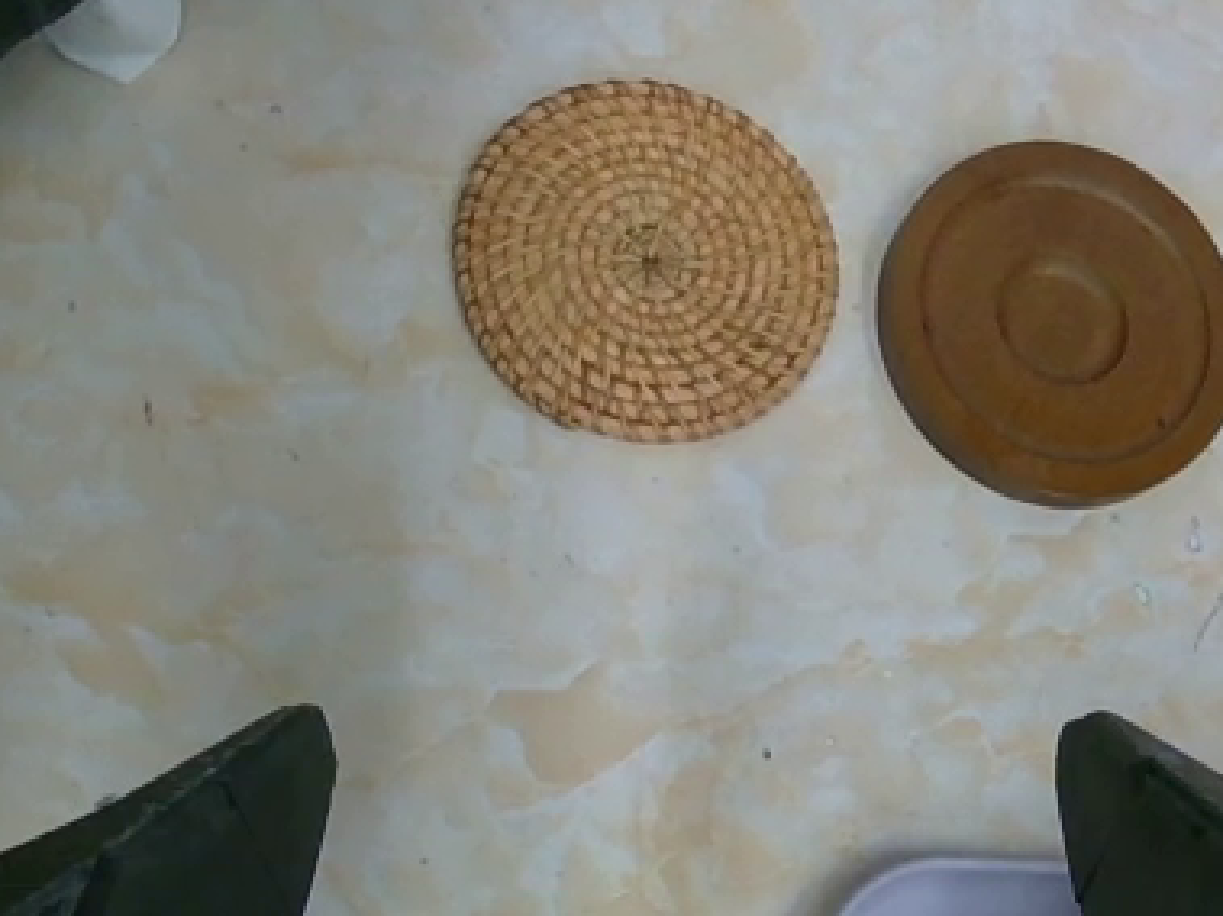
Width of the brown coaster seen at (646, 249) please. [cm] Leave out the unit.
10.6

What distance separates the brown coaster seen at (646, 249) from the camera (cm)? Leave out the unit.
34.7

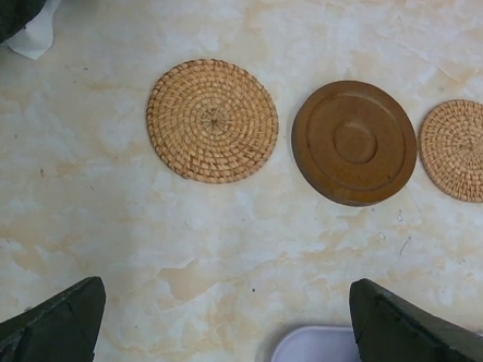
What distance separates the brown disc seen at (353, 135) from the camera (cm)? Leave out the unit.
35.9

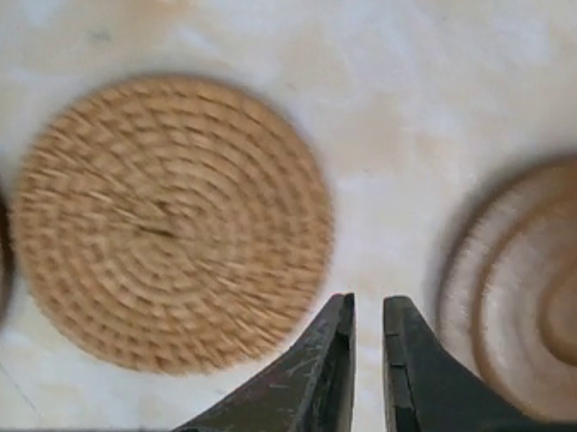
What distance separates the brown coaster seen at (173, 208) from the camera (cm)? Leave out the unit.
21.0

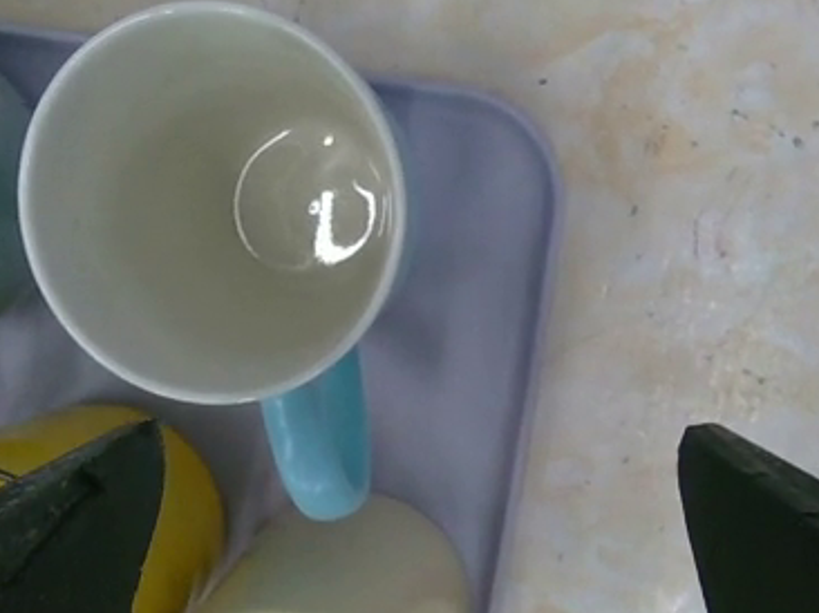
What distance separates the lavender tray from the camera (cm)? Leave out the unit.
28.4

